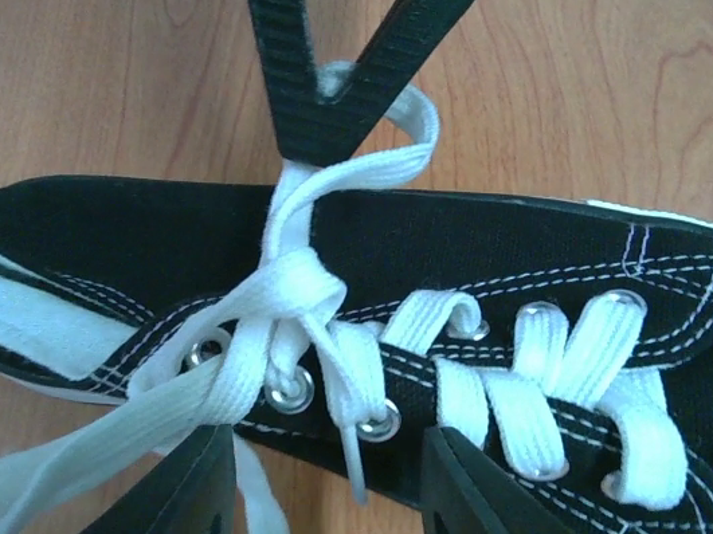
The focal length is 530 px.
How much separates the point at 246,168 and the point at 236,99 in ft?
0.094

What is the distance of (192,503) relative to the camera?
2.99 inches

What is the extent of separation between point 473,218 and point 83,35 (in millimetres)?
176

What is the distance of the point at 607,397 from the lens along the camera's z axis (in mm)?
97

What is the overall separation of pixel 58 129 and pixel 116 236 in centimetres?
8.5

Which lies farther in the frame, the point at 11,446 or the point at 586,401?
the point at 11,446

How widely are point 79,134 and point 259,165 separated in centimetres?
7.2

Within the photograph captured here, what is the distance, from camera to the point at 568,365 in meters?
0.098

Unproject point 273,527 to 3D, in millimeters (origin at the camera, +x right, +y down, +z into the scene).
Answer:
(-23, 71, 140)

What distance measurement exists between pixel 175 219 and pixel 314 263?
0.062 m

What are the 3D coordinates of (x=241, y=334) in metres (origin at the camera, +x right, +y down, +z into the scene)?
(-0.021, 0.012, 0.094)

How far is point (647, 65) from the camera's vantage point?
178 millimetres

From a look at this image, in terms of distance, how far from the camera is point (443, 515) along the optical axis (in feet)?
0.271

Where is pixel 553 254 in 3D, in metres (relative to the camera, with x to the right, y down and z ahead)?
(0.045, -0.003, 0.124)

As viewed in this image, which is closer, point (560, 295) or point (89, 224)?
point (560, 295)

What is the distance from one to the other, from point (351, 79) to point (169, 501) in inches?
3.19

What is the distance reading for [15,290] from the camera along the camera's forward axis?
11.7 cm

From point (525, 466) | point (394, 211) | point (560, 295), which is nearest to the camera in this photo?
point (525, 466)

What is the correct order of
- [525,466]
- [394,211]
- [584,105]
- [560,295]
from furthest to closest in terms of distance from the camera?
1. [584,105]
2. [394,211]
3. [560,295]
4. [525,466]

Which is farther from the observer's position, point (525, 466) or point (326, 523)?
point (326, 523)

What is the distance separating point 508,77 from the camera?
0.593ft

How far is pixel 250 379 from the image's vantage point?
0.092m

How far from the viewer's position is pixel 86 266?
130 millimetres
